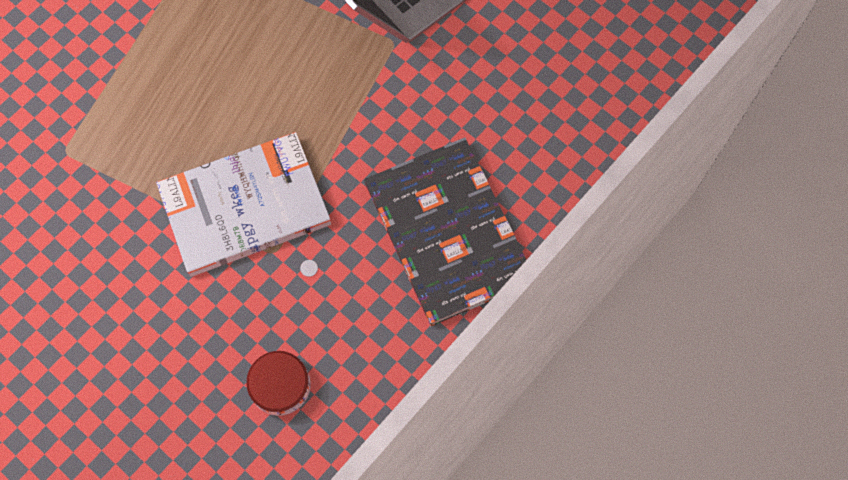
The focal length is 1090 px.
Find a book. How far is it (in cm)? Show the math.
Location: (446, 229)
Opposite edges: (397, 253), (499, 206)
Span in pixels = sqrt((499 - 397)^2 + (253 - 206)^2) = 112 px
Physical span ≈ 16.4 cm
Depth = focal length * physical span / span in pixels = 1090 * 16.4 / 112 = 159.6 cm
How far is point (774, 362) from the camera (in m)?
2.317
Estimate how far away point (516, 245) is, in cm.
156.7
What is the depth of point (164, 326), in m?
1.551
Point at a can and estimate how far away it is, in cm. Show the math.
Location: (278, 383)
Opposite edges: (246, 383), (309, 383)
Span in pixels = 309 - 246 = 63 px
Physical span ≈ 8.6 cm
Depth = focal length * physical span / span in pixels = 1090 * 8.6 / 63 = 148.8 cm
